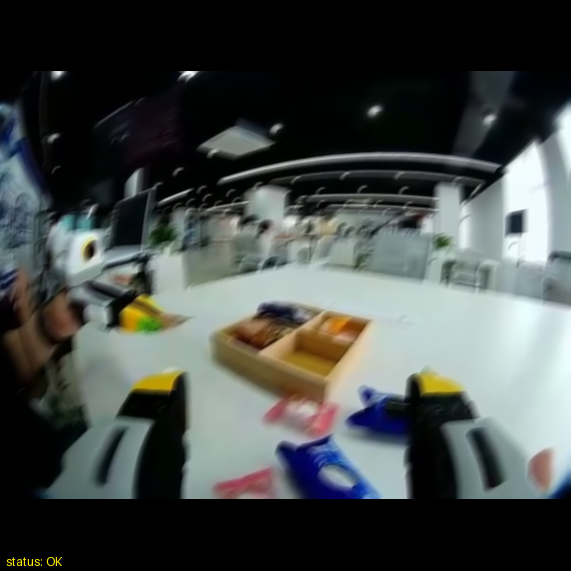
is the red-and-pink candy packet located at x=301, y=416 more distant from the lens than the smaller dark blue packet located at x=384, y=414 yes
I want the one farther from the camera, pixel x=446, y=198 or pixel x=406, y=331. pixel x=446, y=198
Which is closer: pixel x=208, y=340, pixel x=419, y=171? pixel x=208, y=340
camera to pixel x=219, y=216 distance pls 201.7 inches
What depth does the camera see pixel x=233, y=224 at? 202.6 inches
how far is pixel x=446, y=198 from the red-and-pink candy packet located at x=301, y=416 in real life 230.9 inches
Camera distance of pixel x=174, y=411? 2.6 inches
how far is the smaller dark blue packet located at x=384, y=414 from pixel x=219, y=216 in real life 220.4 inches
